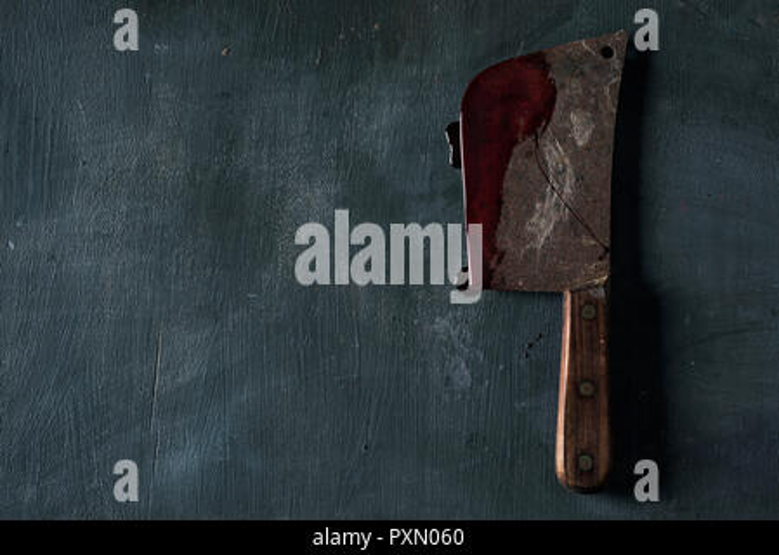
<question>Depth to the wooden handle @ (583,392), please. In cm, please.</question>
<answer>Somewhere near 73 cm.</answer>
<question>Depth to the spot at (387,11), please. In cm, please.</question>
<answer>Somewhere near 77 cm.</answer>
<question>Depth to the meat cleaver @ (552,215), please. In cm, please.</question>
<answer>Somewhere near 74 cm.</answer>
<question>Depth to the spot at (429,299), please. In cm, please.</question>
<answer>Somewhere near 77 cm.</answer>
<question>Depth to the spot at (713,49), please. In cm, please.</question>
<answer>Somewhere near 77 cm.</answer>
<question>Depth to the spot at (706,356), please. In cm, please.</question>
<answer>Somewhere near 76 cm.</answer>
